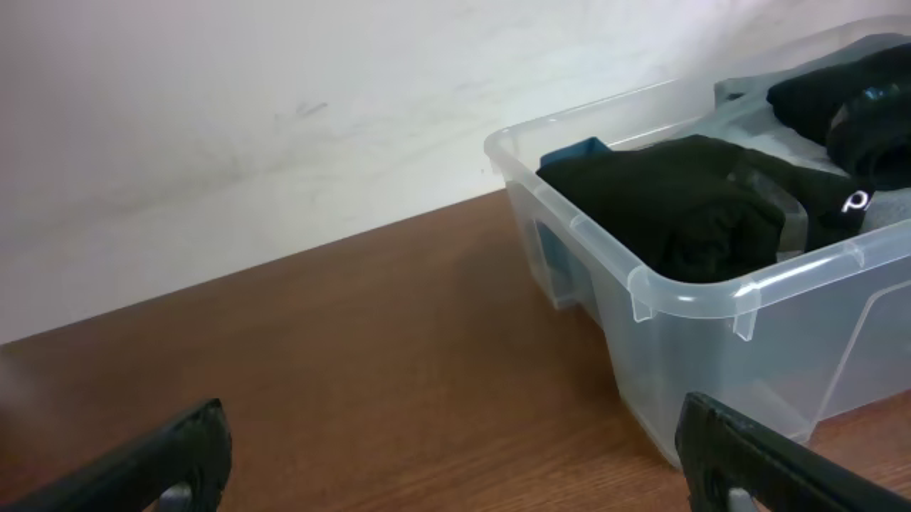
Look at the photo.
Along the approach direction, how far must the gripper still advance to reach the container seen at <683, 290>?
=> 7.8 cm.
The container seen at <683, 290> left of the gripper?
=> No
